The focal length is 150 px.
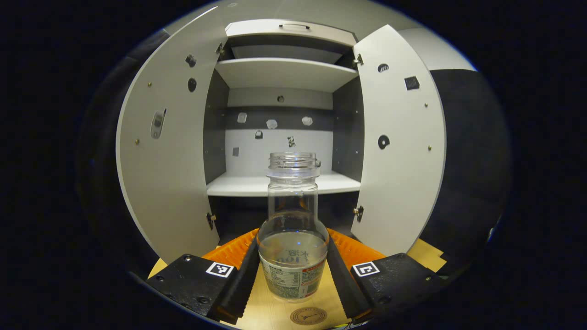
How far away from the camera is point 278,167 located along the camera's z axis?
0.327 feet

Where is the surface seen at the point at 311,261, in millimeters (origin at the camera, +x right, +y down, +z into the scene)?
(14, 80, 89)

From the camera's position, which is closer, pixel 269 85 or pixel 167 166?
pixel 167 166

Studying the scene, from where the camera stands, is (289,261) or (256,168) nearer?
(289,261)

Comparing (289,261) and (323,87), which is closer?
(289,261)

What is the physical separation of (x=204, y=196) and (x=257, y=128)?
0.385 meters

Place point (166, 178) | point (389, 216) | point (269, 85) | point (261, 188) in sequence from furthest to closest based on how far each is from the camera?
point (269, 85), point (261, 188), point (389, 216), point (166, 178)

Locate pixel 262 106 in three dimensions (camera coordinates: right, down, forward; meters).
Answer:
(-0.132, -0.295, 0.572)

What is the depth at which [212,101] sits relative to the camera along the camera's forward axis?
1.223 ft

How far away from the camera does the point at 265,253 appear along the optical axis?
0.310 feet

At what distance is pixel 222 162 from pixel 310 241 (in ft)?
1.776

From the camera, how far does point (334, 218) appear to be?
0.548 meters

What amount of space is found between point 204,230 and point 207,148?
0.266 metres

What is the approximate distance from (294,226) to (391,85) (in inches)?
15.47

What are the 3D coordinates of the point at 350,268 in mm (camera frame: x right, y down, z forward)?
(39, 77, 71)

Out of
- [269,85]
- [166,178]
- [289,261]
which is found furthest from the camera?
[269,85]

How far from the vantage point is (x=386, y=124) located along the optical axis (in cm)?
29.3

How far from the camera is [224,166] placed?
0.560 meters

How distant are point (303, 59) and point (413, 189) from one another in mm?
719

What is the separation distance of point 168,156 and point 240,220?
0.436 m

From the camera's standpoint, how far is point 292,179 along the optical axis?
9.7cm

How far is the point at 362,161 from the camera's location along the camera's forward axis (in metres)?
0.423

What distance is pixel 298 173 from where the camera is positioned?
0.097 m
